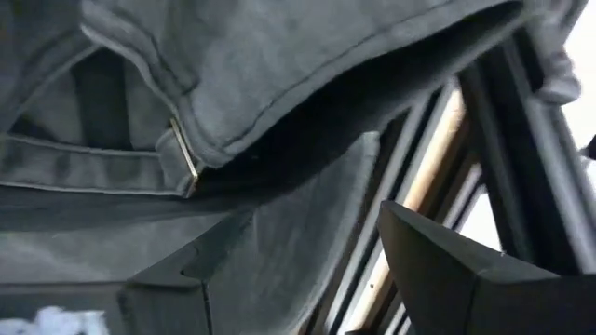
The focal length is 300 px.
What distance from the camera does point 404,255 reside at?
8.7 centimetres

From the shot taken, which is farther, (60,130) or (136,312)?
(60,130)

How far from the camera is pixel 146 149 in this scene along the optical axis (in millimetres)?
121

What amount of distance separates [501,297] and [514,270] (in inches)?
0.42

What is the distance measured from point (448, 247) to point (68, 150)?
0.129 metres

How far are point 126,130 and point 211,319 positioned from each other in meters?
0.085

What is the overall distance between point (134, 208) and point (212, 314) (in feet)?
0.249

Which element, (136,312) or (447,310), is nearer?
(136,312)

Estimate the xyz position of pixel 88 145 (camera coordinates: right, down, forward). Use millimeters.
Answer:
(-79, -8, 114)

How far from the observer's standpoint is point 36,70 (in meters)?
0.095

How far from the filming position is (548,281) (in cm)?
4.4

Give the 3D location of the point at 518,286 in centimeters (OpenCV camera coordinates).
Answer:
(3.7, 2.0, 5.0)

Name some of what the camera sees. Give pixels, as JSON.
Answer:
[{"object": "strap buckle", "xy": [182, 154]}]

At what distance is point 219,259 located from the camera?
0.067 metres

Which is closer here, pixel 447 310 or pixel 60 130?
pixel 447 310

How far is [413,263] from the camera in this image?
81 mm

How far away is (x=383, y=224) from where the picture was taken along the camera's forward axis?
0.103 metres

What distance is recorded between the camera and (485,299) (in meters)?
0.056
